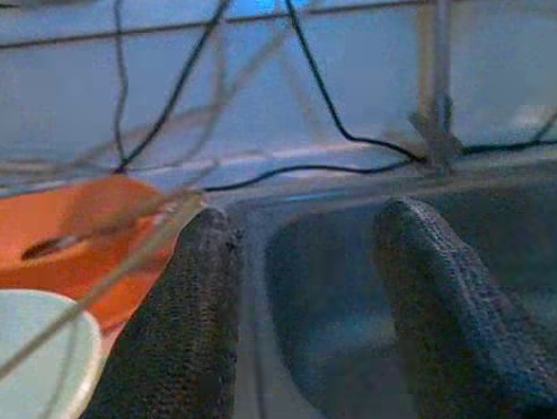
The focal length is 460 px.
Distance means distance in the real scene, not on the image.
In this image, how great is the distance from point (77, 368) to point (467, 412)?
0.155m

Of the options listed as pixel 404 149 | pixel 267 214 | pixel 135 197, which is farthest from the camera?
pixel 404 149

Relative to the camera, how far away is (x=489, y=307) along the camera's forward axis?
65 millimetres

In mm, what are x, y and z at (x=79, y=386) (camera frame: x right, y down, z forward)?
(-72, 64, 165)

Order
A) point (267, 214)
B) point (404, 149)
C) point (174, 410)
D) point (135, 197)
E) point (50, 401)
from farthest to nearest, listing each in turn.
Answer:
point (404, 149) → point (267, 214) → point (135, 197) → point (50, 401) → point (174, 410)

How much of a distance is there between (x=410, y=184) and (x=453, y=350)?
0.472 metres

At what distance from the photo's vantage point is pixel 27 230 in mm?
396

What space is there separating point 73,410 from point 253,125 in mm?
424

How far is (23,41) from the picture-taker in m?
0.478

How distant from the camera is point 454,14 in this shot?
20.48 inches

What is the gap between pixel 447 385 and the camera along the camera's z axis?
0.217 feet

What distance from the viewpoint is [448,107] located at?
1.677ft

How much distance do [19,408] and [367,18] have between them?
485mm

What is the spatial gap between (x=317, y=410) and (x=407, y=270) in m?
0.167

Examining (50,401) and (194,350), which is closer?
(194,350)

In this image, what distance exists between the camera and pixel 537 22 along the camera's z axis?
0.533m

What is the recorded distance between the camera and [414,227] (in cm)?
8.6

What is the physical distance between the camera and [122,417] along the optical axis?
56 mm

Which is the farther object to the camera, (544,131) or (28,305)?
(544,131)

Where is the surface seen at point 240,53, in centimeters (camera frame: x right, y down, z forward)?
(-4.3, -17.5, 50.7)

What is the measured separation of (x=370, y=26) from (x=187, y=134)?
245mm

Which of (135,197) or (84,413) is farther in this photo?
(135,197)

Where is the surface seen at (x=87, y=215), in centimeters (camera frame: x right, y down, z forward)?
(-17.5, 0.5, 41.5)
